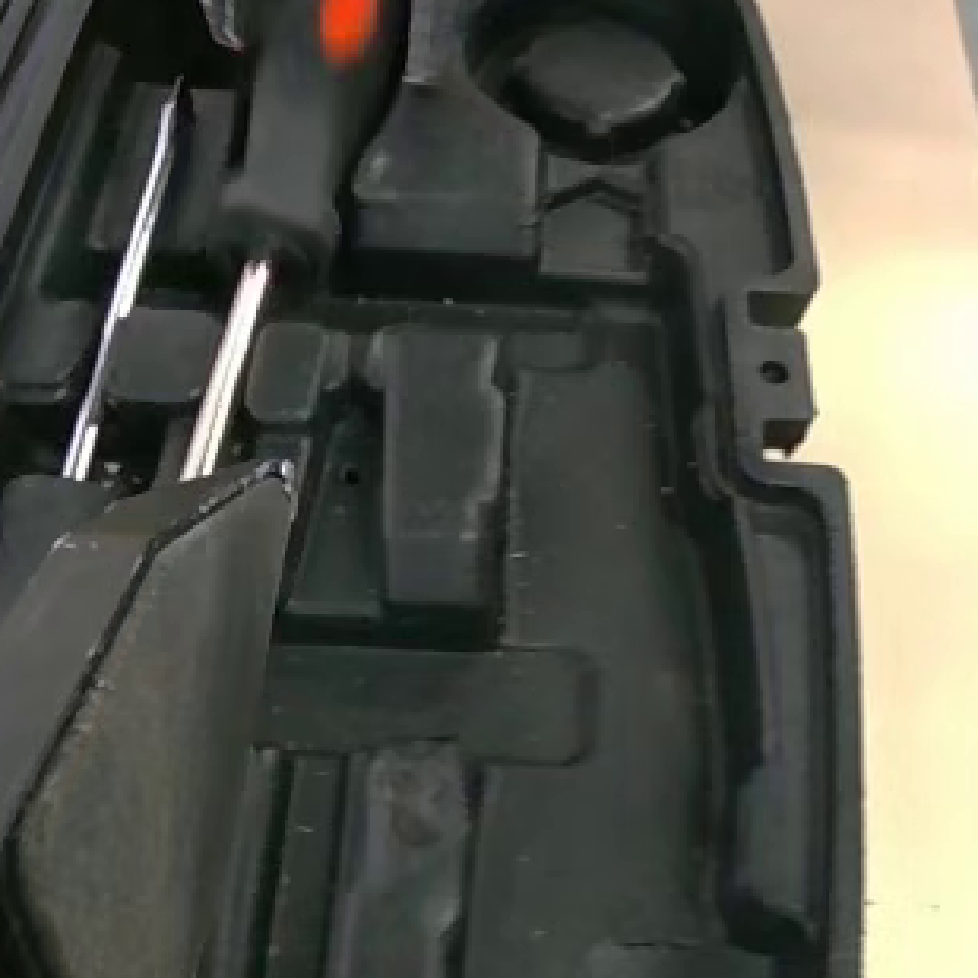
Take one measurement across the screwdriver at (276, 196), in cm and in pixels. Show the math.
True span ≈ 2.1 cm
Edge pixels: (226, 183), (337, 212)
Span in pixels = √((337 - 226)² + (212 - 183)²) = 115 px
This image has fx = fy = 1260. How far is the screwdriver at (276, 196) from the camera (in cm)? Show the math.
Depth = focal length · true span / span in pixels = 1260 · 2.1 / 115 = 23.0 cm
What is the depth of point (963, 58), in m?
0.309
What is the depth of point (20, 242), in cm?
21.6
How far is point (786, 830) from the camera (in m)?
0.170
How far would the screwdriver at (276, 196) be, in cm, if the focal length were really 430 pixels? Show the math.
Depth = focal length · true span / span in pixels = 430 · 2.1 / 115 = 7.9 cm
